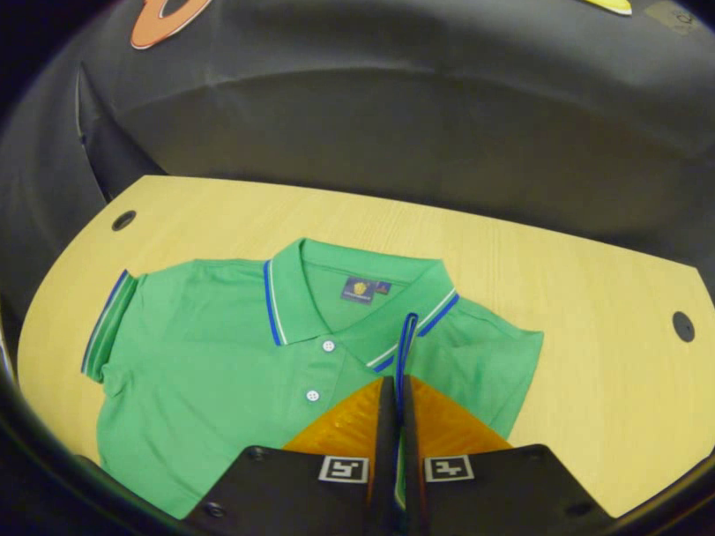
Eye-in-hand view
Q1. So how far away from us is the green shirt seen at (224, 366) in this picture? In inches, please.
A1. Approximately 7.7 inches

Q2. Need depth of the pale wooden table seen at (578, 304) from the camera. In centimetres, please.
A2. Approximately 22.5 centimetres

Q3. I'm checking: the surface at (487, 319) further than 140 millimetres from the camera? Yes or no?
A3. Yes

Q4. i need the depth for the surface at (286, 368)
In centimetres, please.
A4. Approximately 19.8 centimetres

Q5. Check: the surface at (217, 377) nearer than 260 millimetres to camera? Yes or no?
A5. Yes

